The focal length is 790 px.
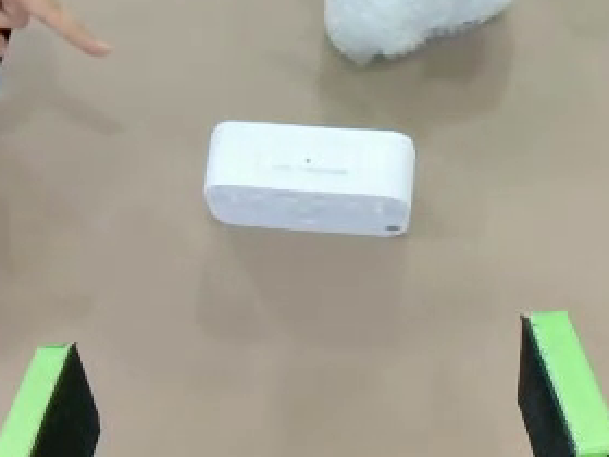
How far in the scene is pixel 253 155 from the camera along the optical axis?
0.503 m

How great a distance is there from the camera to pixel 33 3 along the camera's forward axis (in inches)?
18.55

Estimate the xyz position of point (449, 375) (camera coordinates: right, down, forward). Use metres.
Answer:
(0.095, 0.098, 0.512)

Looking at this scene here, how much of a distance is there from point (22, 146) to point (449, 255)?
336mm

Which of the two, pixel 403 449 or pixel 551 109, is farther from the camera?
pixel 551 109

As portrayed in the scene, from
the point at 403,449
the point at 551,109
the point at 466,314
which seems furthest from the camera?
the point at 551,109

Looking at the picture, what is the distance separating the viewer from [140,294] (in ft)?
1.781

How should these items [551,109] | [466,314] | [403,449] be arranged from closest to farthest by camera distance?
[403,449]
[466,314]
[551,109]

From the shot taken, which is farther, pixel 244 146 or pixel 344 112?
pixel 344 112

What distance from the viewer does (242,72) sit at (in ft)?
2.021

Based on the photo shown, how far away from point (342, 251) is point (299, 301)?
0.048m

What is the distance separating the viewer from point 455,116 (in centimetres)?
59.3

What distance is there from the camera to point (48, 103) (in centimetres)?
61.0

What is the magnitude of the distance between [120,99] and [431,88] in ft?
0.806

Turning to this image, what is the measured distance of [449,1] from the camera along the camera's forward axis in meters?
0.573

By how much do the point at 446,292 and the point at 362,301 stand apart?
58 mm

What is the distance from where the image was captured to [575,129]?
584 millimetres

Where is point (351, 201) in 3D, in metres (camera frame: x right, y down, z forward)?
(0.030, -0.017, 0.499)

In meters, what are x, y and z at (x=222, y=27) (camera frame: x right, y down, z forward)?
(-0.068, -0.165, 0.636)

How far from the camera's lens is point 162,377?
0.518 meters

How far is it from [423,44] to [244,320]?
0.845 feet

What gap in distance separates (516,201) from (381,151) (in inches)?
4.89

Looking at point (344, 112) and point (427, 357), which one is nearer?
point (427, 357)
